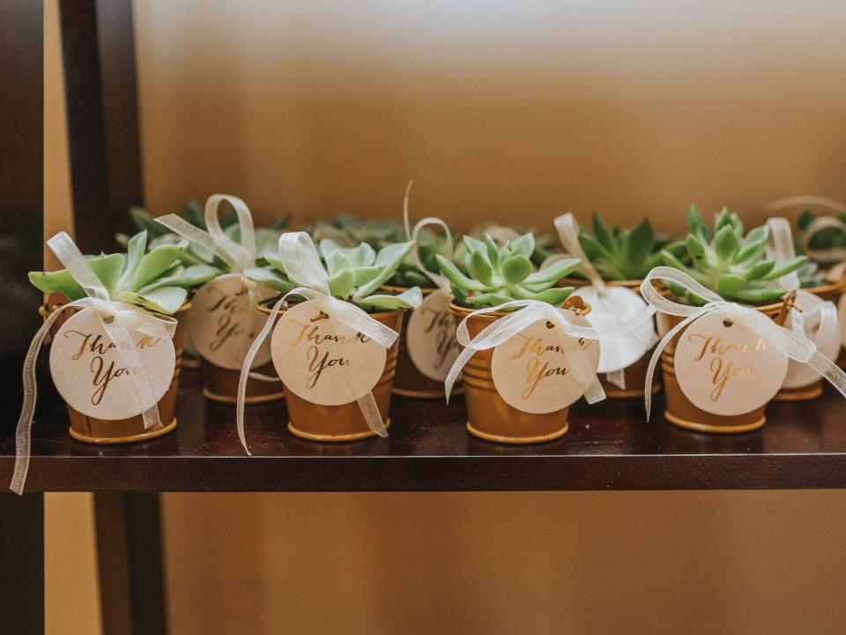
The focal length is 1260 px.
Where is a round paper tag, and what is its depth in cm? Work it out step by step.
Position in the image: (106, 367)
Edge pixels: (50, 356), (172, 379)
Span in pixels = sqrt((172 - 50)^2 + (379 - 356)^2) = 124 px
Actual span ≈ 4.9 cm
Depth = focal length * actual span / span in pixels = 1260 * 4.9 / 124 = 49.8 cm
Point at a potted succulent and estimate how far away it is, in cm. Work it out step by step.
Position in the image: (733, 284)
Edge pixels: (700, 430), (738, 219)
Span in pixels = sqrt((738 - 700)^2 + (430 - 219)^2) = 214 px
Actual span ≈ 9.0 cm
Depth = focal length * actual span / span in pixels = 1260 * 9.0 / 214 = 53.0 cm
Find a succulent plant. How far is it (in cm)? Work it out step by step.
Position in the image: (135, 276)
Edge pixels: (31, 280), (216, 272)
Span in pixels = sqrt((216 - 31)^2 + (280 - 272)^2) = 185 px
Actual span ≈ 7.5 cm
Depth = focal length * actual span / span in pixels = 1260 * 7.5 / 185 = 51.1 cm
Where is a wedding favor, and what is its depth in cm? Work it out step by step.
Position in the image: (110, 343)
Edge pixels: (20, 491), (142, 232)
Span in pixels = sqrt((142 - 20)^2 + (491 - 232)^2) = 286 px
Actual span ≈ 11.4 cm
Depth = focal length * actual span / span in pixels = 1260 * 11.4 / 286 = 50.2 cm
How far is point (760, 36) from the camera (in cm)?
63.6
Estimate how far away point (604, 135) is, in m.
0.646
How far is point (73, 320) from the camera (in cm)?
49.1
